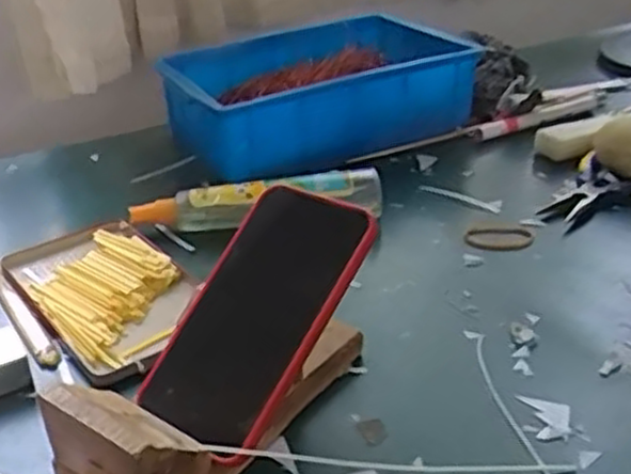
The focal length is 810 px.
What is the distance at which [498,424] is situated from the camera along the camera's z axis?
1.613 feet

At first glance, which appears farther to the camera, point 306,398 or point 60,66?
point 60,66

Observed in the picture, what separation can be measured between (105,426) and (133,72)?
79.3 centimetres

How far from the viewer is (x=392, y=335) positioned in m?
0.570

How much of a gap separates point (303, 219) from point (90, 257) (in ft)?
0.736

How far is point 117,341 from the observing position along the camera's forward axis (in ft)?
1.829

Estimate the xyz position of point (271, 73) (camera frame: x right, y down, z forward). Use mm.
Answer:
(-48, -172, 860)

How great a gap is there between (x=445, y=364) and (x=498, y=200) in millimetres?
228

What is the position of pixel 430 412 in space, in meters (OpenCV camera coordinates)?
(0.068, 0.106, 0.502)

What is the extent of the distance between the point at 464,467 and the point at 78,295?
30.2cm

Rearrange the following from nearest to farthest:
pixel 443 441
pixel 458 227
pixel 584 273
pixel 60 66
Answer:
pixel 443 441 → pixel 584 273 → pixel 458 227 → pixel 60 66

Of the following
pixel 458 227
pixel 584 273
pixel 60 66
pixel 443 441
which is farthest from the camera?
pixel 60 66

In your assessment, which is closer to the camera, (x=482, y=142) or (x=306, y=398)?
(x=306, y=398)

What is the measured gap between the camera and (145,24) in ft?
3.561

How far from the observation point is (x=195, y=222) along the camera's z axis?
2.233 feet

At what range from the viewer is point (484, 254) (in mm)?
659

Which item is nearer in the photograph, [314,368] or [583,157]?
[314,368]

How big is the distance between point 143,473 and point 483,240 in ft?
1.259

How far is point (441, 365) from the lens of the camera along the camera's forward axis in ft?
1.796

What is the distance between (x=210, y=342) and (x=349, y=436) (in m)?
0.180

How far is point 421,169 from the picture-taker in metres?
0.798

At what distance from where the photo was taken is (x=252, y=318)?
1.898 ft

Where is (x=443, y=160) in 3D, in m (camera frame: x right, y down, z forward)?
(0.120, -0.072, 0.813)
